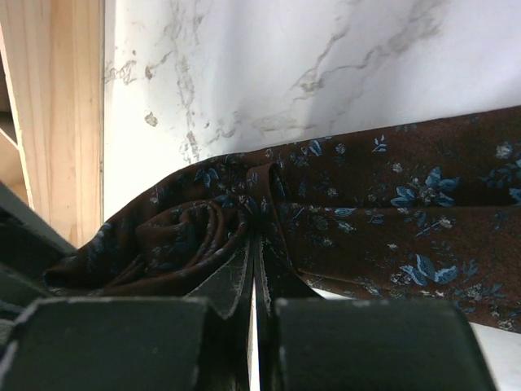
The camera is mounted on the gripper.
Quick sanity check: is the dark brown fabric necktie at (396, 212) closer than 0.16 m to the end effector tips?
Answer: yep
